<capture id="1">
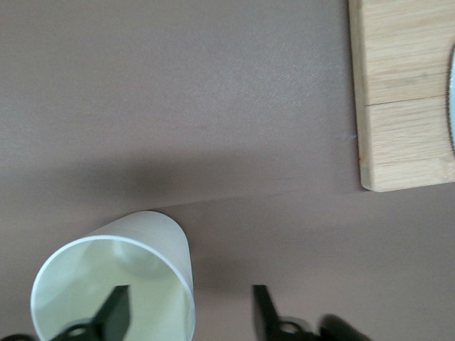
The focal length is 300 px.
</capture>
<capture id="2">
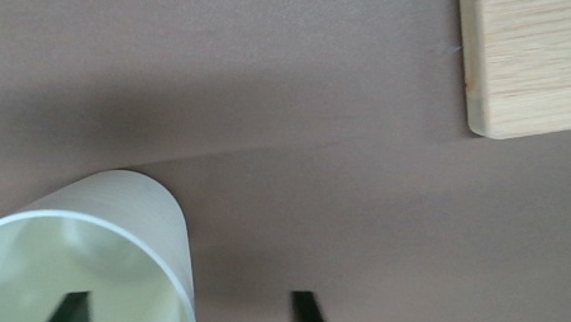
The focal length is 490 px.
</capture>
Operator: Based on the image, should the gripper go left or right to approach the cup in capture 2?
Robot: left
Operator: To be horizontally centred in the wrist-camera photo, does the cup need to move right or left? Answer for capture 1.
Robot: right
